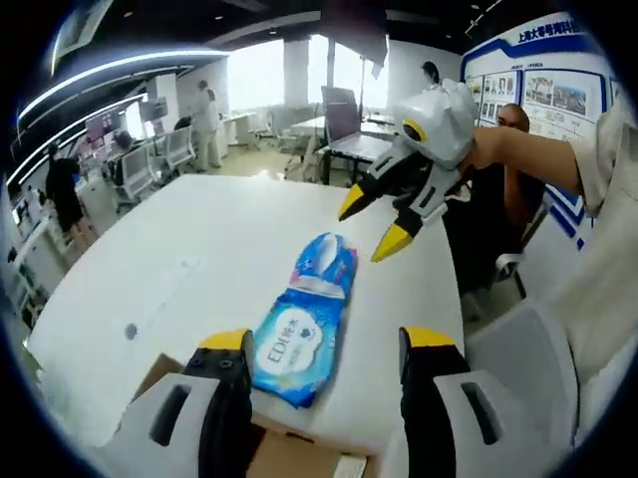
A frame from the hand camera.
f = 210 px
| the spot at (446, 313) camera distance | 0.331 m |
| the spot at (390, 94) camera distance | 3.382 m |
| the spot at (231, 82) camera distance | 3.743 m |
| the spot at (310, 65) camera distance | 3.450 m |
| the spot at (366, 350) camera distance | 0.286 m |
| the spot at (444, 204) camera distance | 0.186 m |
